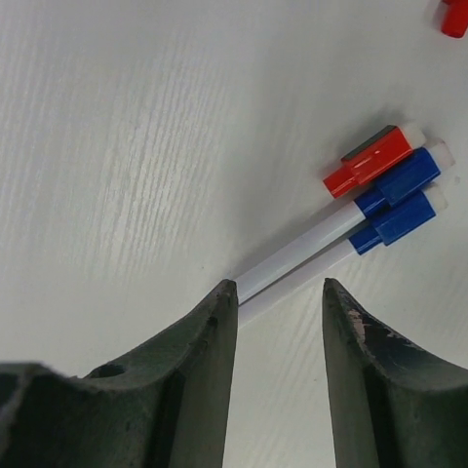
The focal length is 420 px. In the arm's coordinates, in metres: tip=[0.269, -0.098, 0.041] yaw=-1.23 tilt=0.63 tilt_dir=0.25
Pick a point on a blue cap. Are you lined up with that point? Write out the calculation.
Blue cap: at (403, 218)
Where the gripper would land, going straight down: (274, 259)
Offset right in the picture ≈ 0.050 m
Offset up in the picture ≈ 0.019 m
Picture right, in the arm's axes = (cos(yaw), sin(yaw)) = (cos(-1.23), sin(-1.23)) = (0.334, -0.942)
Picture up, in the arm's axes = (-sin(yaw), cos(yaw)) = (0.942, 0.334)
Move = offset right * picture right + offset up * picture up = 0.050 * (0.334, -0.942) + 0.019 * (0.942, 0.334) = (0.035, -0.041) m
Target = tip + move = (0.269, -0.098) + (0.035, -0.041) = (0.304, -0.139) m
Length of the move = sqrt(0.035^2 + (-0.041)^2) = 0.054 m
Lined up (within 0.02 m)? 0.054 >= 0.02, so no
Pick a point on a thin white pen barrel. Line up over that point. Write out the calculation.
Thin white pen barrel: at (307, 244)
Where the gripper would land, going straight down: (274, 259)
Offset right in the picture ≈ 0.014 m
Offset up in the picture ≈ 0.007 m
Picture right, in the arm's axes = (cos(yaw), sin(yaw)) = (cos(-1.23), sin(-1.23)) = (0.334, -0.942)
Picture up, in the arm's axes = (-sin(yaw), cos(yaw)) = (0.942, 0.334)
Move = offset right * picture right + offset up * picture up = 0.014 * (0.334, -0.942) + 0.007 * (0.942, 0.334) = (0.011, -0.011) m
Target = tip + move = (0.269, -0.098) + (0.011, -0.011) = (0.280, -0.109) m
Length of the move = sqrt(0.011^2 + (-0.011)^2) = 0.016 m
Already lined up (within 0.02 m)? 0.016 < 0.02, so yes
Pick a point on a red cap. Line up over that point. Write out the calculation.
Red cap: at (454, 19)
Where the gripper would land, going straight down: (274, 259)
Offset right in the picture ≈ 0.065 m
Offset up in the picture ≈ 0.093 m
Picture right, in the arm's axes = (cos(yaw), sin(yaw)) = (cos(-1.23), sin(-1.23)) = (0.334, -0.942)
Picture up, in the arm's axes = (-sin(yaw), cos(yaw)) = (0.942, 0.334)
Move = offset right * picture right + offset up * picture up = 0.065 * (0.334, -0.942) + 0.093 * (0.942, 0.334) = (0.109, -0.030) m
Target = tip + move = (0.269, -0.098) + (0.109, -0.030) = (0.378, -0.128) m
Length of the move = sqrt(0.109^2 + (-0.030)^2) = 0.113 m
Already lined up (within 0.02 m)? 0.113 >= 0.02, so no
